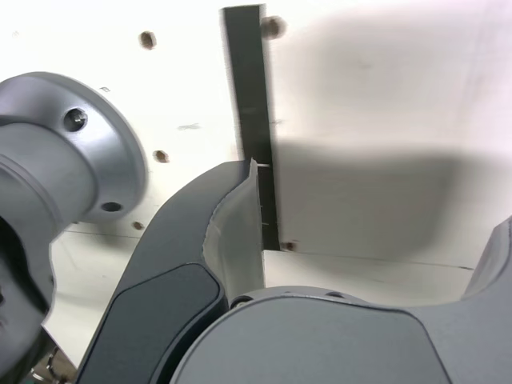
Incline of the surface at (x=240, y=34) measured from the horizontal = 1°
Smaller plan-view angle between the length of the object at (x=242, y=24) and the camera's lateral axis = 84°
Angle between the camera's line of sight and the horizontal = 53°
